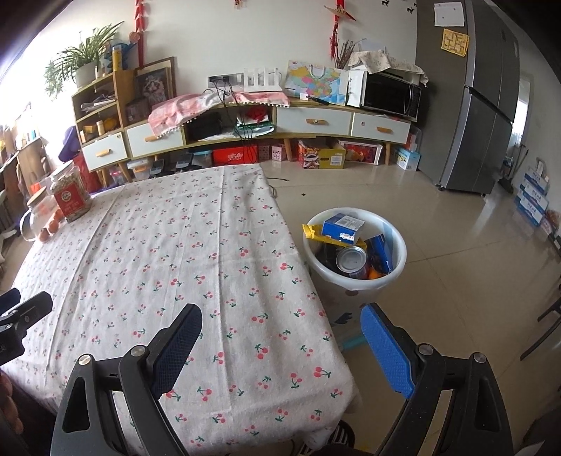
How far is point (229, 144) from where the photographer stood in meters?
1.224

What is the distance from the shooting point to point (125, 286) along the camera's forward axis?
261 mm

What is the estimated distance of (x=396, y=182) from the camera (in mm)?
1237

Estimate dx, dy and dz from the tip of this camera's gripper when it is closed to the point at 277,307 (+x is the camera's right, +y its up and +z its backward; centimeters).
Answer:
(-0.6, -3.7, -12.7)

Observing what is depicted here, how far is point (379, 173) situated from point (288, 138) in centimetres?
65.2

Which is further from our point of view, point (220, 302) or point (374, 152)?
point (374, 152)

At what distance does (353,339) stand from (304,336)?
241mm

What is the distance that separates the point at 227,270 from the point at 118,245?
0.239 meters

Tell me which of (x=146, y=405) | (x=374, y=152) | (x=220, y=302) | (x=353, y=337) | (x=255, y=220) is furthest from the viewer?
(x=374, y=152)

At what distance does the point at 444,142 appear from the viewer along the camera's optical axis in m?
1.049

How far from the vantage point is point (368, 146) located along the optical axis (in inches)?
51.84

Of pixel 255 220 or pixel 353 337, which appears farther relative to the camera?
pixel 353 337

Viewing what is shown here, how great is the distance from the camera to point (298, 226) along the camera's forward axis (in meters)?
0.868

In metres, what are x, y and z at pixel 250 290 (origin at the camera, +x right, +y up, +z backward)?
(-0.040, -0.055, -0.267)

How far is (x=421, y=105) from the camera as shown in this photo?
112.6 cm

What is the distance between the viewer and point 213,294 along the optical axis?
0.857 feet

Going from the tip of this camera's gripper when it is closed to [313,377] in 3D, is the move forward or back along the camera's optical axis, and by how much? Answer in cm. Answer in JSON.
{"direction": "forward", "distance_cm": 6.2}

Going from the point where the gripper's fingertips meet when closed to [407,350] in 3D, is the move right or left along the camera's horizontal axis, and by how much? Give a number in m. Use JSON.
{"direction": "right", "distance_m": 0.048}

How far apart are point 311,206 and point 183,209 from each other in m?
0.673

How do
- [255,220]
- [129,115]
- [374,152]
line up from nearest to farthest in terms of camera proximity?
[255,220], [129,115], [374,152]

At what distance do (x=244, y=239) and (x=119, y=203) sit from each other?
0.371 meters

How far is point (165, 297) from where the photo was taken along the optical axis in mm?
253

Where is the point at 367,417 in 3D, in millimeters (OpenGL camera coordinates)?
(205, -410, -369)

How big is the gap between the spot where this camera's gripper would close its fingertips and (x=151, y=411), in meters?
0.098

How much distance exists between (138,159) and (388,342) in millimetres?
1525

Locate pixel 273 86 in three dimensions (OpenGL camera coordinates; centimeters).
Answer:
(-5.5, 102.0, -109.4)
